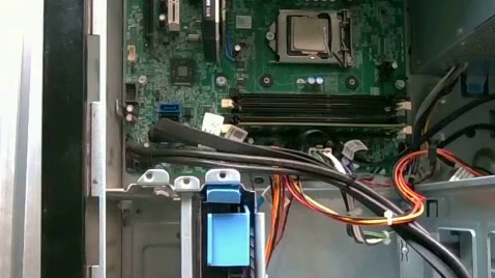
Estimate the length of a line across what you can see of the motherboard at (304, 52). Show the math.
Real span: about 24.2 cm
Edges: (126, 52), (405, 52)
Span in the image = 405 - 126 = 279 px
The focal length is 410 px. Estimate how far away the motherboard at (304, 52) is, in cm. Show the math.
Depth = focal length * real span / span in the image = 410 * 24.2 / 279 = 35.6 cm
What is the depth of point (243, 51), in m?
0.349
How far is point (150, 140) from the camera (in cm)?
32.6
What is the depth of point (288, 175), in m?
0.289
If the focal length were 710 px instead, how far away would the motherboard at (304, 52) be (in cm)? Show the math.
Depth = focal length * real span / span in the image = 710 * 24.2 / 279 = 61.6 cm
